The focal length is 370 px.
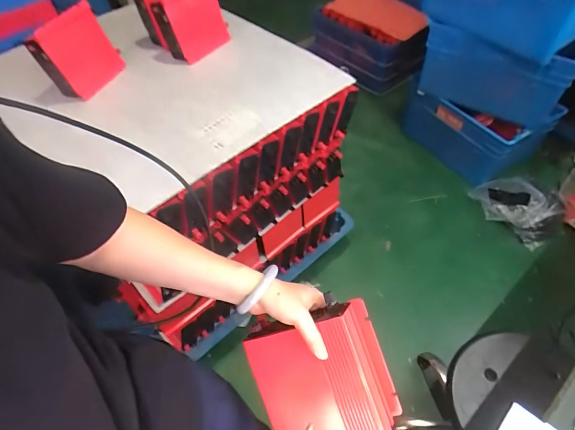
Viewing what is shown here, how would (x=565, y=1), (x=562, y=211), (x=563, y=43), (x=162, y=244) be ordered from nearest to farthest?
(x=162, y=244) < (x=565, y=1) < (x=563, y=43) < (x=562, y=211)

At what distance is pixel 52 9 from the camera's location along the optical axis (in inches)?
66.40

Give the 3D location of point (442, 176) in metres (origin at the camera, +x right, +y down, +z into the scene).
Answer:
(0.666, -0.164, 1.596)

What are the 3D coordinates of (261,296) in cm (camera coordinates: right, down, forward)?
(-3.2, 10.0, 45.1)

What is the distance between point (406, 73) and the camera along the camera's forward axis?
1.855 metres

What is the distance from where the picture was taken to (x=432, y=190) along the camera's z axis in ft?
5.268

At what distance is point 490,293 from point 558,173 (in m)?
0.688

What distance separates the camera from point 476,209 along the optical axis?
150.6cm

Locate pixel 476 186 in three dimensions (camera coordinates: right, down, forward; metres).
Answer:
(0.771, -0.118, 1.513)

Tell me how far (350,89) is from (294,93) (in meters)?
0.172

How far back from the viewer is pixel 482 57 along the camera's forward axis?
4.350 feet

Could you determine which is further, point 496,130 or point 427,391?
point 496,130

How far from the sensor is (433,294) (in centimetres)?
142.3

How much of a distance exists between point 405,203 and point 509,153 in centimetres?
43.1

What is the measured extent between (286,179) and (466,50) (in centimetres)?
87.5

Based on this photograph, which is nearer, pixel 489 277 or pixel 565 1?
pixel 565 1

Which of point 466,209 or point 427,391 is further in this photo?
point 466,209

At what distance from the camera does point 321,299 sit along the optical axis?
0.496 m

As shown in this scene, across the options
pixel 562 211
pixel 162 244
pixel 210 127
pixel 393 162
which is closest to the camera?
pixel 162 244

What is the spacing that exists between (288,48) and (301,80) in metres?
0.089

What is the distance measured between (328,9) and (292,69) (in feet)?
3.551

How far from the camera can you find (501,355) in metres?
0.806

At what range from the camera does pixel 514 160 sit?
148.7cm
